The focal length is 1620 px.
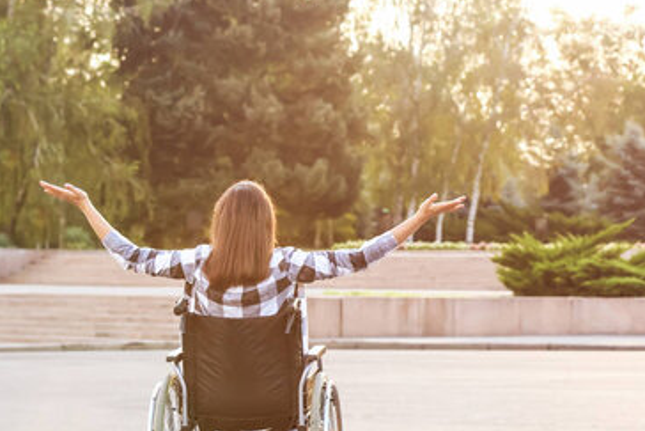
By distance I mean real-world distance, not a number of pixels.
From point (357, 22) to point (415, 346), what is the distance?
41403mm

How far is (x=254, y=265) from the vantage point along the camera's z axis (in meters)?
6.99

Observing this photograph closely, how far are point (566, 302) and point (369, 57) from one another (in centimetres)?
3815

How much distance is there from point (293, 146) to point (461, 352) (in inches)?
1363

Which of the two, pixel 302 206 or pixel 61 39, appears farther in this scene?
pixel 302 206

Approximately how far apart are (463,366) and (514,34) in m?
45.8

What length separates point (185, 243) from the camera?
57334 millimetres

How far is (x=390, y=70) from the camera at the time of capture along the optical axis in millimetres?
63809

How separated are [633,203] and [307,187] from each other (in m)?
17.2

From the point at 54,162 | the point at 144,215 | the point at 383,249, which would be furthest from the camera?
the point at 144,215

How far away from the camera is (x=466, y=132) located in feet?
217

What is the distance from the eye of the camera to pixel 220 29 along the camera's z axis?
57000 millimetres

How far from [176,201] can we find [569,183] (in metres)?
22.6

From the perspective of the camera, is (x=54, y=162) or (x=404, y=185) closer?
(x=54, y=162)

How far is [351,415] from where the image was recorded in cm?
1329

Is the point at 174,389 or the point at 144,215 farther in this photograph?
the point at 144,215

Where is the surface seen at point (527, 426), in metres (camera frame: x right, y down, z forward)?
(1.56, 1.61, 12.39)

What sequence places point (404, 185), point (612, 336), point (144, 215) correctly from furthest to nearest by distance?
point (404, 185), point (144, 215), point (612, 336)

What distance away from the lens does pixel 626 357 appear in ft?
73.0

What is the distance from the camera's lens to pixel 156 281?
4244 cm

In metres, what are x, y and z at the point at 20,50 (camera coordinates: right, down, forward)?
(-7.93, -4.32, 42.21)

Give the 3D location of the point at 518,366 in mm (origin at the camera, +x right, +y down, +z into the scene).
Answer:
(2430, 1870, 20166)

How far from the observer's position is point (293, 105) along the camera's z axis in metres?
57.8
